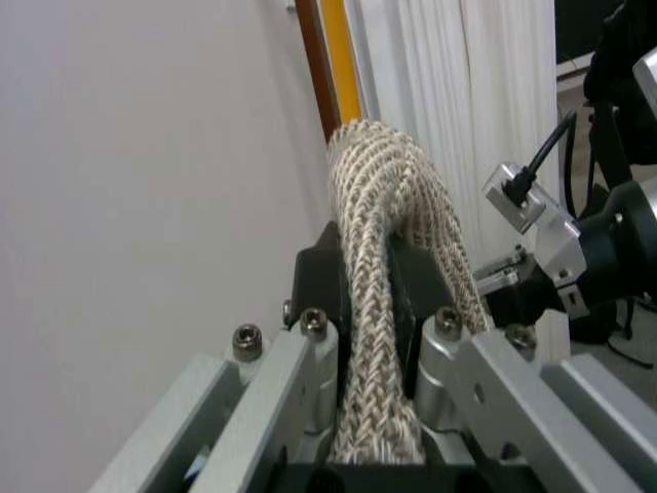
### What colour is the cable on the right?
The cable is black.

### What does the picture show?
A robot gripper holds a piece of beige knitted fabric near a pale wall, with white fabric hanging behind it and another robot arm on the right.

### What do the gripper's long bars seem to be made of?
They seem to be made of metal.

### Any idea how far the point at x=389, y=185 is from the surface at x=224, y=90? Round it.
64 cm

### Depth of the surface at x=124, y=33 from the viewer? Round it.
53 cm

